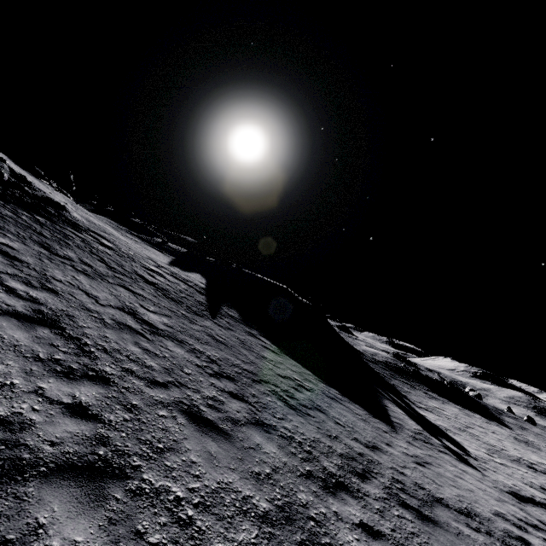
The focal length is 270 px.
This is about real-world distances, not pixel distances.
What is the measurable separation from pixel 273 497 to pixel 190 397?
276 cm

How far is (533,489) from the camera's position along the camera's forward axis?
1421cm

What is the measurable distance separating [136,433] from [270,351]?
34.8ft

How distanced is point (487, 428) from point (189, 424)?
36051mm

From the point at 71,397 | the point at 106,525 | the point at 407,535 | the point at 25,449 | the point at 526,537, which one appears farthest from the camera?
the point at 526,537

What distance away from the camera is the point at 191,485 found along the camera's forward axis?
13.9 feet

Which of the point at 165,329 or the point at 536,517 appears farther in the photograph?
the point at 536,517

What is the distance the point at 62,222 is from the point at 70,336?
14876mm

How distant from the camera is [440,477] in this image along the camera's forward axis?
32.5 ft

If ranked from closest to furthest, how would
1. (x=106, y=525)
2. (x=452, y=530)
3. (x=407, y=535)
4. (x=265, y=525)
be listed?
(x=106, y=525) → (x=265, y=525) → (x=407, y=535) → (x=452, y=530)

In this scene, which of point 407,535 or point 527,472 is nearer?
point 407,535

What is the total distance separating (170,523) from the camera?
354 centimetres

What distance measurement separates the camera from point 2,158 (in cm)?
2030

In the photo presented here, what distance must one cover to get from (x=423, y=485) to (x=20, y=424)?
10.5m

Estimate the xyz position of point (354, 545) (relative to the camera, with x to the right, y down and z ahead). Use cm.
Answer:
(143, 478, 479)

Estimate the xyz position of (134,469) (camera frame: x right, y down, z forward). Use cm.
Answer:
(-202, 287, 398)

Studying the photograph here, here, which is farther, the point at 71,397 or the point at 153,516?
the point at 71,397

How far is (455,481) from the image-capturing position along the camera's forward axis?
1016cm

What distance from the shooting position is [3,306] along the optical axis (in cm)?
602

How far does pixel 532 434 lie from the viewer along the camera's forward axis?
39.6m

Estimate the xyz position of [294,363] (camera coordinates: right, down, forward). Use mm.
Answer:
(1210, 5005, 15180)

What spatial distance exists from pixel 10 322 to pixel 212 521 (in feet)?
18.0

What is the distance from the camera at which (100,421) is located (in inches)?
177
